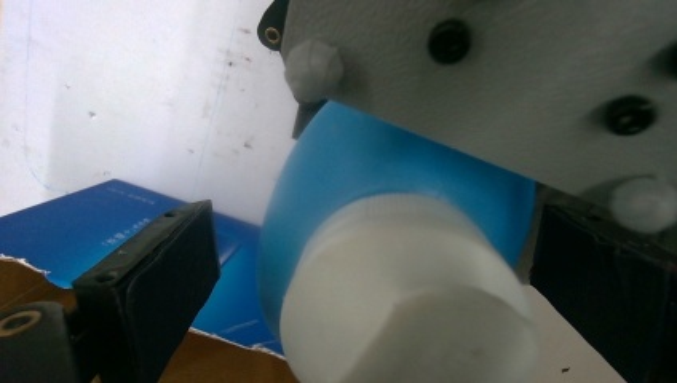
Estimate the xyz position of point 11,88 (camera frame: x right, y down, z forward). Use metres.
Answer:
(-0.318, -0.101, 0.335)

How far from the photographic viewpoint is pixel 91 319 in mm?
71

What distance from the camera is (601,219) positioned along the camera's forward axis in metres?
0.094

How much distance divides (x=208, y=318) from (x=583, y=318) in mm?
200

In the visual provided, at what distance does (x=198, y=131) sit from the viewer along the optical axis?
339mm

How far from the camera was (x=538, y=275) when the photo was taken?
10.8 cm

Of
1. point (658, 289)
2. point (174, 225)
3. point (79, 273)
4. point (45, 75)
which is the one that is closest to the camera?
point (658, 289)

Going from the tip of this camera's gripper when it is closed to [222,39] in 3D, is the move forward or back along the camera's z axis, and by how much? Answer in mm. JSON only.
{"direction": "forward", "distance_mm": 200}

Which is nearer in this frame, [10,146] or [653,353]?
[653,353]

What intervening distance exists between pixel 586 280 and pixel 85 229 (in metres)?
0.310

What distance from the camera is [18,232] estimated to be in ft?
0.764

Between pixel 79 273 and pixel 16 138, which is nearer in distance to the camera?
pixel 79 273

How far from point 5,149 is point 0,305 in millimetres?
174

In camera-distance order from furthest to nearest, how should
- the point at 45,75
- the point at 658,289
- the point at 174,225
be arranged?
1. the point at 45,75
2. the point at 174,225
3. the point at 658,289

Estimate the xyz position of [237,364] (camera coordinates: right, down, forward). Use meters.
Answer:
(-0.091, 0.155, 0.309)

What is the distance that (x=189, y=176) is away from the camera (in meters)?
0.353

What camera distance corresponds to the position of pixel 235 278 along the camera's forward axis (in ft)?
0.875

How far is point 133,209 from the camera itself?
12.24 inches

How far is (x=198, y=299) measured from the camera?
0.347ft

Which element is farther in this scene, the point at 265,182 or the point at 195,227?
the point at 265,182

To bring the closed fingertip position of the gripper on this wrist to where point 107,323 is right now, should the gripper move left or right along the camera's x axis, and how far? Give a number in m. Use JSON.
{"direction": "left", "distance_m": 0.057}

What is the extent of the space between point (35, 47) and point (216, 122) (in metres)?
0.179

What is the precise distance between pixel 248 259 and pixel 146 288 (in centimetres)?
22.6

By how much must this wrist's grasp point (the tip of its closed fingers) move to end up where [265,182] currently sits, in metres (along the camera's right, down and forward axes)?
(-0.084, -0.017, 0.239)

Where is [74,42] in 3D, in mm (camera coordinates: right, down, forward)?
(-247, -140, 320)

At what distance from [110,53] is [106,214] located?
153 mm

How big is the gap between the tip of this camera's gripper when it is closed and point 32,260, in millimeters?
225
